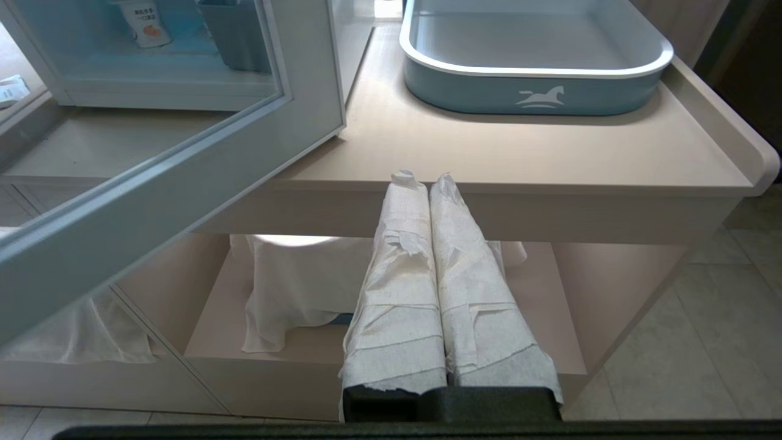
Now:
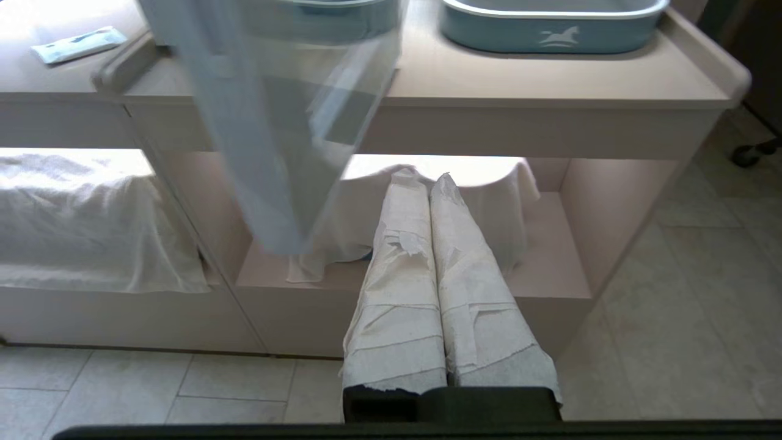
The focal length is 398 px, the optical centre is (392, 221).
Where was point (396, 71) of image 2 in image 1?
[336, 139]
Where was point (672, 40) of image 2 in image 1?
[679, 98]
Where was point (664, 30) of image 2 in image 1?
[669, 84]
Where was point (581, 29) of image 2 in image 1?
[568, 89]
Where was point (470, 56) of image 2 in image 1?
[436, 116]
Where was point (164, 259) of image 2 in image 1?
[101, 328]
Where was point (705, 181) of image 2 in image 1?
hidden
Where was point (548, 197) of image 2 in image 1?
[540, 246]
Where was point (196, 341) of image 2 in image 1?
[152, 404]
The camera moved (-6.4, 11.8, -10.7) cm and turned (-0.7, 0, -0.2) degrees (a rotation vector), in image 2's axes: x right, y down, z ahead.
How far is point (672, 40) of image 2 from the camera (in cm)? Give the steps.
Same point in image 1: (679, 98)
Lens distortion: small
With the camera's turn undone = (679, 98) rotated by (0.7, 0, 0.2) degrees = (681, 94)
Shift in y = 94 - 40 = 54 px
Pixels from centre = 94 - 221 = -127 px
Depth = (focal length * move down - pixels from centre * move ahead) / shift = (398 * 11.8 - (-127) * (-10.7)) / 54 = (4696.4 - 1358.9) / 54 = 3337.5 / 54 = 61.8 cm
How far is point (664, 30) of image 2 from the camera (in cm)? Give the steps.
Same point in image 1: (669, 84)
Lens distortion: small
With the camera's turn undone = (669, 84) rotated by (0.7, 0, 0.2) degrees = (671, 80)
Shift in y = 80 - 30 = 50 px
Pixels from centre = 80 - 221 = -141 px
Depth = (focal length * move down - pixels from centre * move ahead) / shift = (398 * 11.8 - (-141) * (-10.7)) / 50 = (4696.4 - 1508.7) / 50 = 3187.7 / 50 = 63.8 cm
